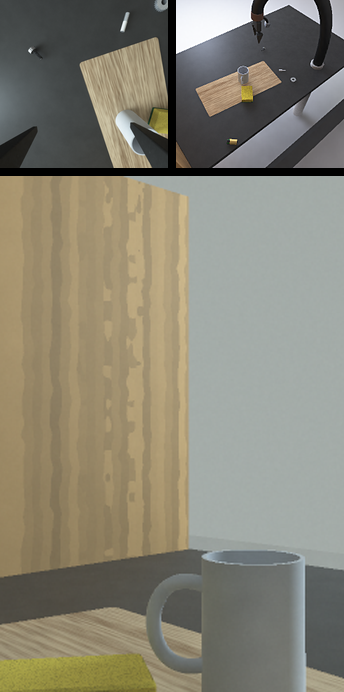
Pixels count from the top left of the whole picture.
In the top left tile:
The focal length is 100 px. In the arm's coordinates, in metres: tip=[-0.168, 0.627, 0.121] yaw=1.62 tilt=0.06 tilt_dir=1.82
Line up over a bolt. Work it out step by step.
Bolt: at (34, 51)
Where the gripper would land: (79, 83)
Error right in the image ≈ -0.108 m
Error up in the image ≈ 0.090 m
Image right, in the arm's axes = (cos(yaw), sin(yaw)) = (cos(1.62), sin(1.62)) = (-0.049, 0.999)
Image up, in the arm's axes = (-sin(yaw), cos(yaw)) = (-0.999, -0.049)
Move = error right × image right + error up × image up = -0.108 × (-0.049, 0.999) + 0.090 × (-0.999, -0.049) = (-0.085, -0.112) m
Goal = tip + move = (-0.168, 0.627) + (-0.085, -0.112) = (-0.253, 0.515) m
Length of the move = √((-0.085)² + (-0.112)²) = 0.141 m
Lined up already (within 0.02 m)? 0.141 ≥ 0.02, so no
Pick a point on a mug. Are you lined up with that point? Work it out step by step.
Mug: at (126, 130)
Where the gripper would land: (79, 83)
Error right in the image ≈ 0.106 m
Error up in the image ≈ -0.108 m
Image right, in the arm's axes = (cos(yaw), sin(yaw)) = (cos(1.62), sin(1.62)) = (-0.049, 0.999)
Image up, in the arm's axes = (-sin(yaw), cos(yaw)) = (-0.999, -0.049)
Move = error right × image right + error up × image up = 0.106 × (-0.049, 0.999) + (-0.108) × (-0.999, -0.049) = (0.103, 0.111) m
Goal = tip + move = (-0.168, 0.627) + (0.103, 0.111) = (-0.065, 0.738) m
Length of the move = √(0.103² + 0.111²) = 0.151 m
Lined up (within 0.02 m)? 0.151 ≥ 0.02, so no
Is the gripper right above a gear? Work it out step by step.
Gear: at (160, 6)
Where the gripper would land: (79, 83)
Error right in the image ≈ 0.209 m
Error up in the image ≈ 0.186 m
Image right, in the arm's axes = (cos(yaw), sin(yaw)) = (cos(1.62), sin(1.62)) = (-0.049, 0.999)
Image up, in the arm's axes = (-sin(yaw), cos(yaw)) = (-0.999, -0.049)
Move = error right × image right + error up × image up = 0.209 × (-0.049, 0.999) + 0.186 × (-0.999, -0.049) = (-0.196, 0.200) m
Goal = tip + move = (-0.168, 0.627) + (-0.196, 0.200) = (-0.364, 0.827) m
Length of the move = √((-0.196)² + 0.200²) = 0.280 m
Lined up (within 0.02 m)? 0.280 ≥ 0.02, so no
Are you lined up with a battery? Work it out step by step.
Battery: at (125, 22)
Where the gripper would land: (79, 83)
Error right in the image ≈ 0.121 m
Error up in the image ≈ 0.151 m
Image right, in the arm's axes = (cos(yaw), sin(yaw)) = (cos(1.62), sin(1.62)) = (-0.049, 0.999)
Image up, in the arm's axes = (-sin(yaw), cos(yaw)) = (-0.999, -0.049)
Move = error right × image right + error up × image up = 0.121 × (-0.049, 0.999) + 0.151 × (-0.999, -0.049) = (-0.157, 0.113) m
Goal = tip + move = (-0.168, 0.627) + (-0.157, 0.113) = (-0.325, 0.740) m
Length of the move = √((-0.157)² + 0.113²) = 0.193 m
Lined up (within 0.02 m)? 0.193 ≥ 0.02, so no
